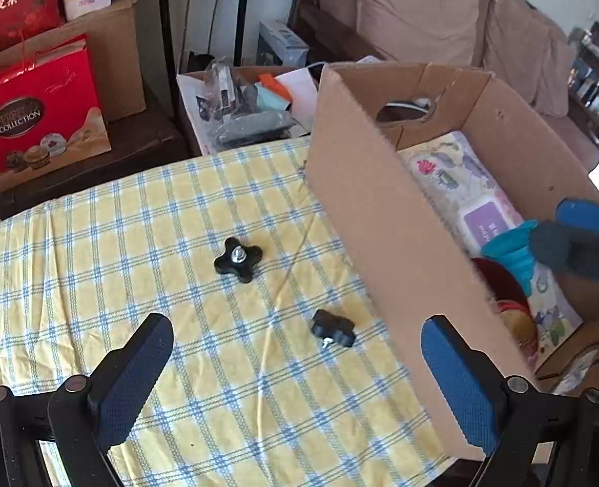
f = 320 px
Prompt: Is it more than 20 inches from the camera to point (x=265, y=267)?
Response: No

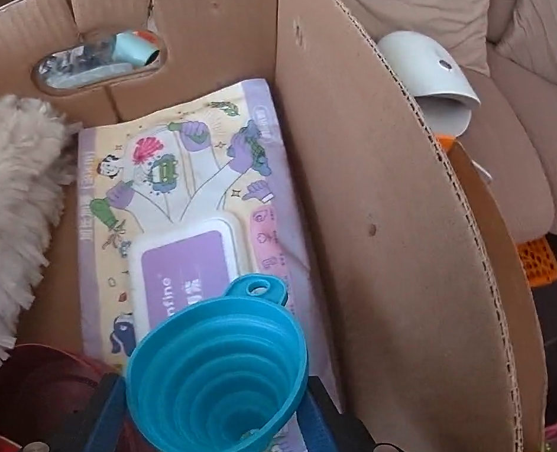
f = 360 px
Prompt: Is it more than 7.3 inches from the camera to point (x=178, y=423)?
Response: No

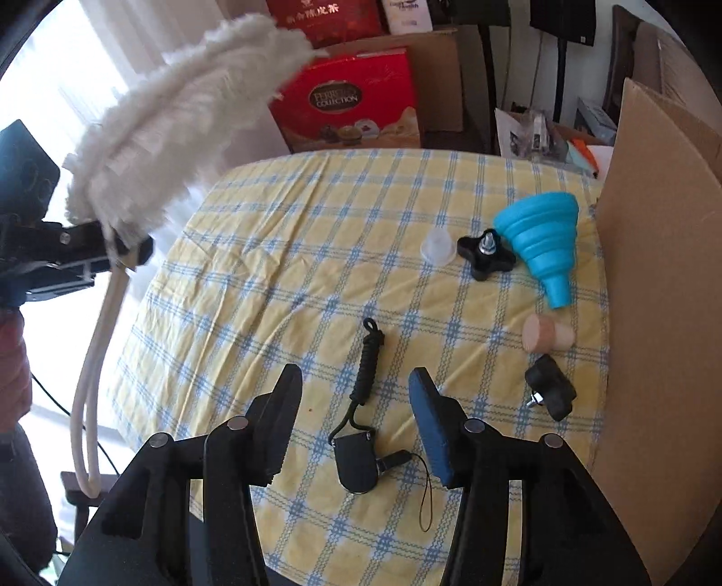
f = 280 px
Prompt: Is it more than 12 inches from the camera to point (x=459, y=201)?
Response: No

